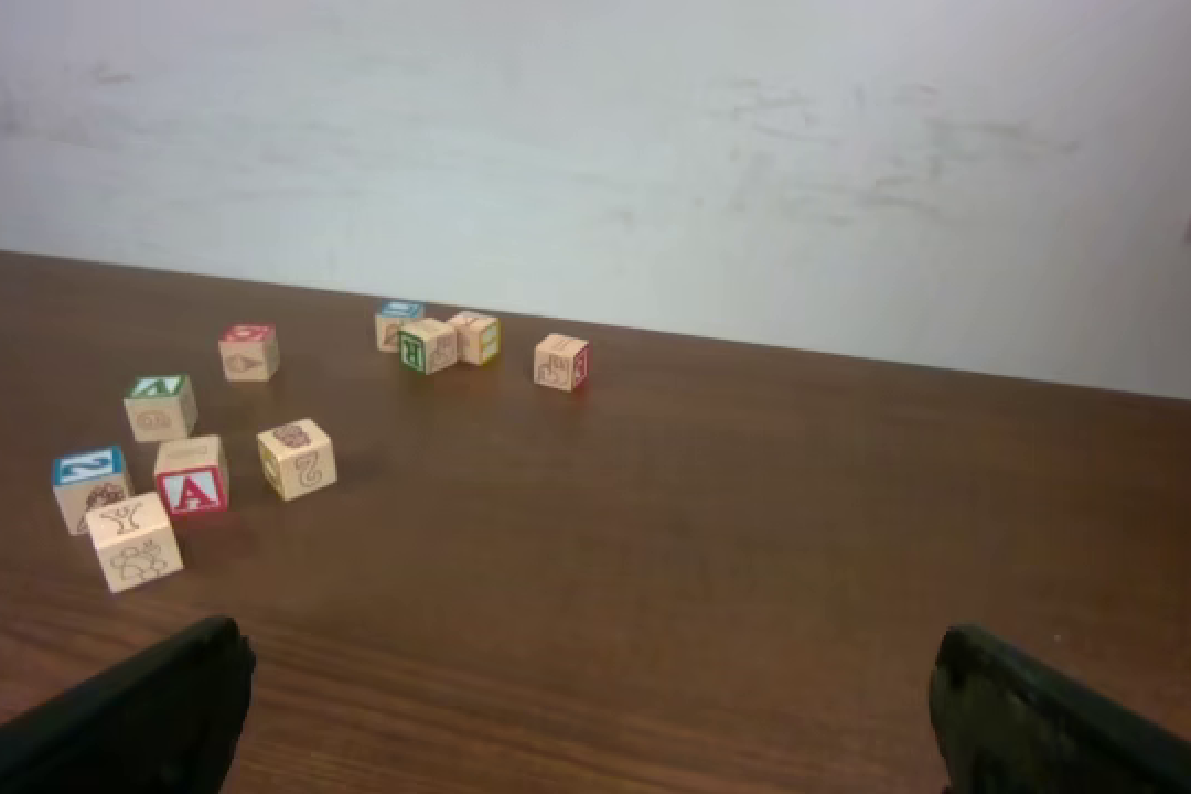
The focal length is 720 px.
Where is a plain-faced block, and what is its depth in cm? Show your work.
Position in the image: (296, 444)
Edge pixels: (263, 470), (332, 447)
Size in pixels = sqrt((332 - 263)^2 + (470 - 447)^2) = 73 px
Real size: about 3.9 cm
Distance from the camera = focal length * real size / size in pixels = 720 * 3.9 / 73 = 38.5 cm
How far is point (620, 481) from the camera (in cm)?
42.9
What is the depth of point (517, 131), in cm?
57.5
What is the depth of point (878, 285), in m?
0.58
